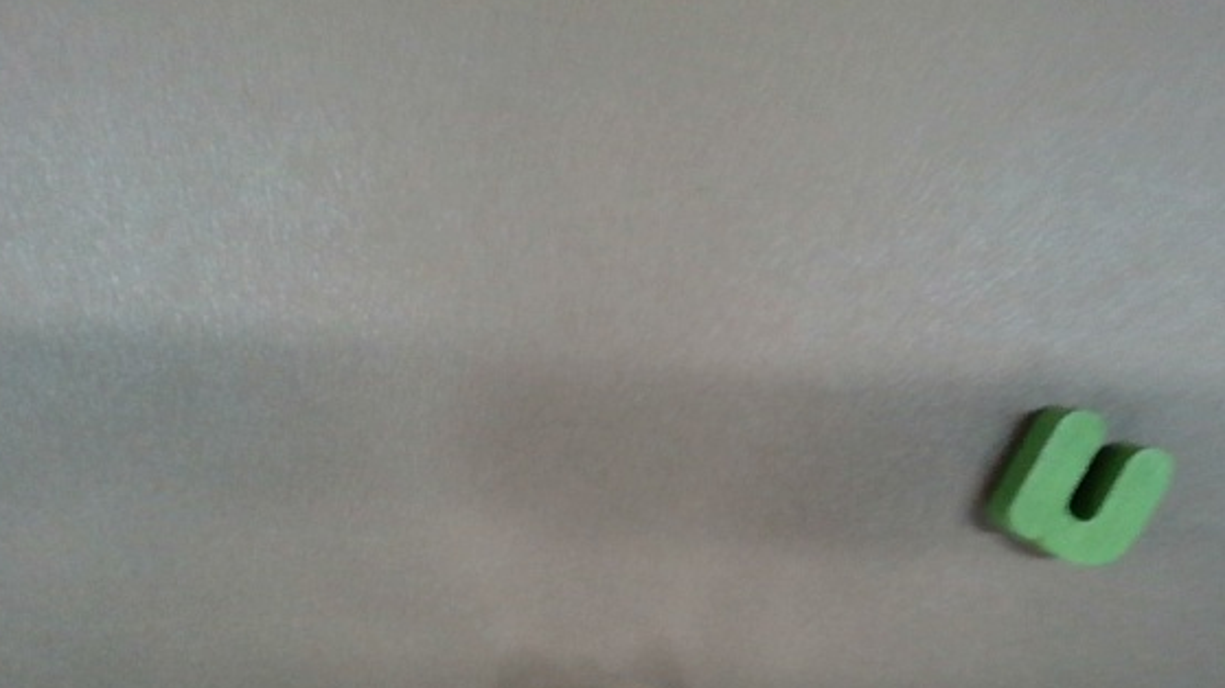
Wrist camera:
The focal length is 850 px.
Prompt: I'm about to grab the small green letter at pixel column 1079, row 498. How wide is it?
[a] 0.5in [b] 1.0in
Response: [b] 1.0in

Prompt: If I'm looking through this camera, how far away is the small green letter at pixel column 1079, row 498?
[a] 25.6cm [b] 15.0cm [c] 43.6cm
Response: [b] 15.0cm

